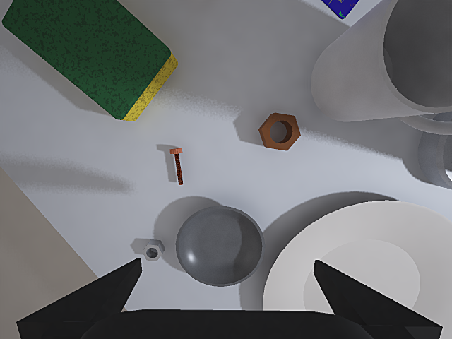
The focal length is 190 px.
- Alignment to the sponge @ column 96, row 50, two components please: lateral and vertical. Measure in centimeters.
- left 10.4 cm and up 14.2 cm
- Alignment to the nut @ column 289, row 128, two components please: lateral and vertical. Measure in centimeters.
- right 5.9 cm and up 8.2 cm
- Alignment to the bolt @ column 177, row 163, two components please: lateral and vertical. Measure in centimeters.
- left 5.0 cm and up 4.8 cm
- Alignment to the mug @ column 408, row 61, two components please: lateral and vertical. Measure in centimeters.
- right 15.2 cm and up 13.7 cm
- What's the fingertip-to-target distance if the target is the nut @ column 150, row 253 (centimeters)?
- approximately 13.2 cm
